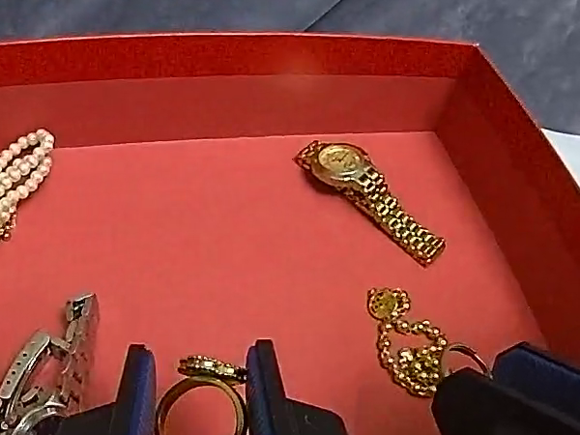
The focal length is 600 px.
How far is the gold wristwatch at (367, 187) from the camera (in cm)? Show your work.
Physical size ≈ 6.3 cm
Endpoints: (311, 143), (443, 247)
Size in the image = √((443 − 311)² + (247 − 143)²) = 168 px
Depth = focal length × physical size / size in the image = 600 × 6.3 / 168 = 22.5 cm
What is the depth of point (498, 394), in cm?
11.1
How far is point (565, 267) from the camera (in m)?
0.180
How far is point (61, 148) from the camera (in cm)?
21.7
